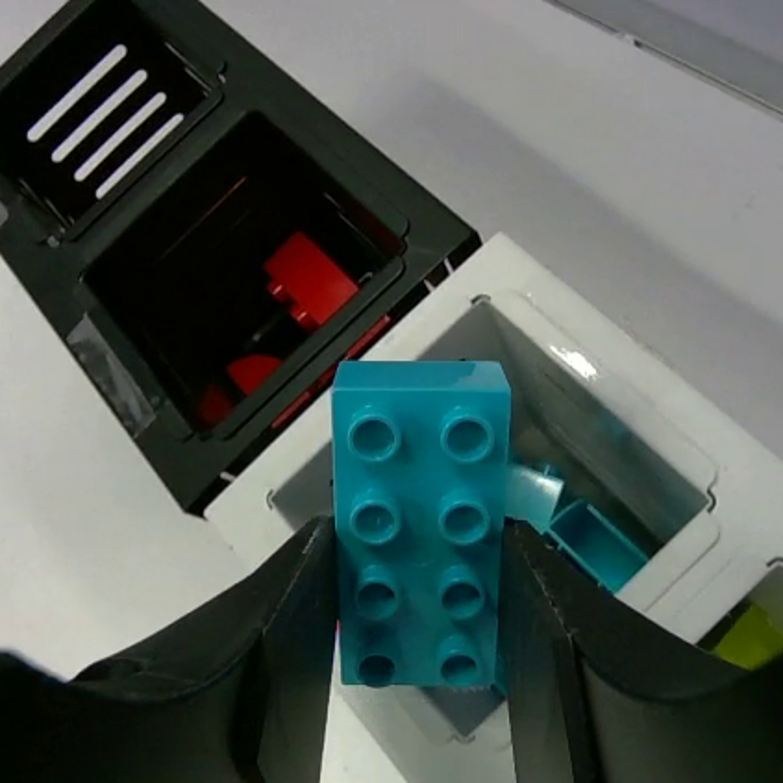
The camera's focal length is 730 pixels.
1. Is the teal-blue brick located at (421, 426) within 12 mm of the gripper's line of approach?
no
